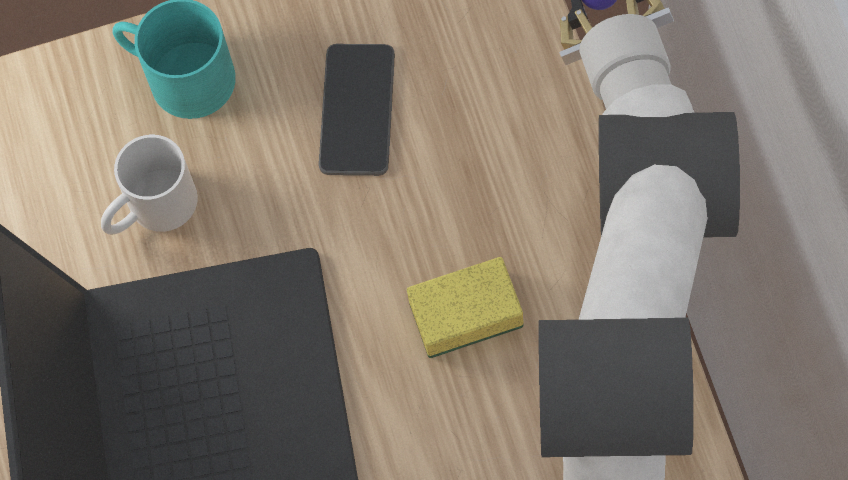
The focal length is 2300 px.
d(the mug located at (152, 186), the phone located at (357, 109)) ... 0.22 m
the phone located at (357, 109) z-depth ... 2.34 m
nearest pick (the surface at (129, 11), the surface at (458, 322)) ... The surface at (458, 322)
the sponge located at (465, 307) z-depth ... 2.21 m
depth to the mug located at (152, 186) ... 2.32 m
depth to the surface at (483, 407) ... 2.22 m
measured depth of the surface at (206, 74) ... 2.28 m
true distance the surface at (199, 393) to the sponge located at (465, 307) ... 0.27 m
